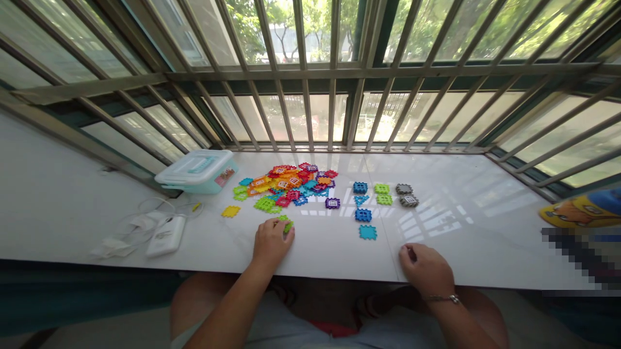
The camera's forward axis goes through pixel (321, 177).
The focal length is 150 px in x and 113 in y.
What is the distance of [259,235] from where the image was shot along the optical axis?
0.422 m

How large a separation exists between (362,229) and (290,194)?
0.979ft

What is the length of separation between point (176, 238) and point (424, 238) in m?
1.975

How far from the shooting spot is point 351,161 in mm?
953

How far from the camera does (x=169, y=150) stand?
1.209 metres

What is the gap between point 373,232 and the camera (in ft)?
1.517

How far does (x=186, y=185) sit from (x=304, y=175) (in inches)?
16.13

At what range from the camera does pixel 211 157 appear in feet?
2.010

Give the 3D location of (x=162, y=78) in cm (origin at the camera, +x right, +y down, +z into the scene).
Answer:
(-53.5, -44.2, 50.6)

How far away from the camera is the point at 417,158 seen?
81.8cm

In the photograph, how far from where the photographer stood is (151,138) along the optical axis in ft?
3.582

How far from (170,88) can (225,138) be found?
13.41 inches

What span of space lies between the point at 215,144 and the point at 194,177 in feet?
1.378

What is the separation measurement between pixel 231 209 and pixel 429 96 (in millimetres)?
9705

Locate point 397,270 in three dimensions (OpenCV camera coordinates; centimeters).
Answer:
(19.9, 32.1, 38.8)

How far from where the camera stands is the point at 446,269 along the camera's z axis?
1.156ft

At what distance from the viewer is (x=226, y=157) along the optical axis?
1.960 ft

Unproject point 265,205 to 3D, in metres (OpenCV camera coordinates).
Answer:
(-0.198, 0.137, 0.543)
